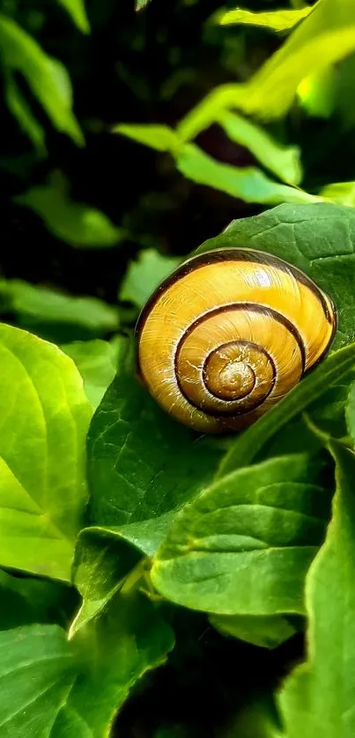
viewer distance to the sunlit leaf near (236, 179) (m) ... 0.149
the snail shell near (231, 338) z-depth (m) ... 0.110
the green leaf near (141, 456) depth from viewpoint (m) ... 0.110
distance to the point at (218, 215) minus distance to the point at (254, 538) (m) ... 0.084
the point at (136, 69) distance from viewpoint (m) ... 0.194
